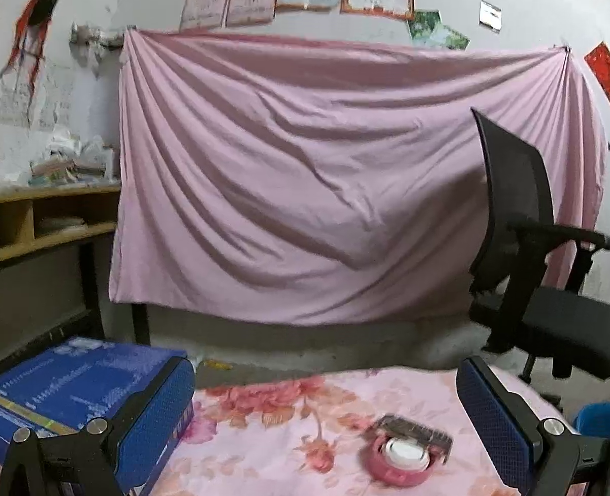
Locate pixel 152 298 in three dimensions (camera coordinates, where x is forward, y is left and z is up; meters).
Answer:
(1.051, 0.567, -0.178)

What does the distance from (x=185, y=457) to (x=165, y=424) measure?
18.7cm

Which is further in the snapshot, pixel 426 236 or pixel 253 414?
pixel 426 236

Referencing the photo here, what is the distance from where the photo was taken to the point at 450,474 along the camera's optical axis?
0.632 feet

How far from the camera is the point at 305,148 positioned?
0.994m

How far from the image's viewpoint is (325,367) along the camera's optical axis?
117.8cm

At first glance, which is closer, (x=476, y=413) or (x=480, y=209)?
(x=476, y=413)

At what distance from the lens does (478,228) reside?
3.252 feet

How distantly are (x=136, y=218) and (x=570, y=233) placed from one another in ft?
4.000

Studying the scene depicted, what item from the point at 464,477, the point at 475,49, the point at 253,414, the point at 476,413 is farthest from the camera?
the point at 475,49

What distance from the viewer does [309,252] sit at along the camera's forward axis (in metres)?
1.042

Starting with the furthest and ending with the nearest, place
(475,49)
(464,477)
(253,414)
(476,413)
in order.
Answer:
(475,49), (253,414), (464,477), (476,413)

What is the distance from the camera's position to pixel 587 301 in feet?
2.081

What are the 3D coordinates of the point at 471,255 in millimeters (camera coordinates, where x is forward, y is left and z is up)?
(992, -584, -19)

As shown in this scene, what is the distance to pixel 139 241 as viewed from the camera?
100.8 centimetres

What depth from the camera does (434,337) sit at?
3.676ft

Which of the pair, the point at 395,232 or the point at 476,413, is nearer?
the point at 476,413

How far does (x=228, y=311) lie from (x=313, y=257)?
0.349m

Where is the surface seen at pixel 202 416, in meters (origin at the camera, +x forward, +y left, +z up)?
(0.279, 0.110, -0.173)

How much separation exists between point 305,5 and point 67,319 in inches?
63.09

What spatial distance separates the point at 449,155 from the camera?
0.977 m

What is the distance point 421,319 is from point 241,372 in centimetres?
73.3

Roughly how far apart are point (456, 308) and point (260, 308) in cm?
71.8
